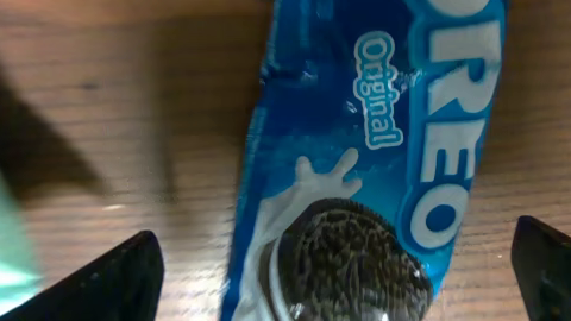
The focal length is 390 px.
How deep is the Oreo packet located at (382, 63) relative to the fingertips, in the gripper's pointing direction (cm)?

0.6

How far across, left or right, is the Oreo packet located at (382, 63) from the jaws (cm)?

right 1.2

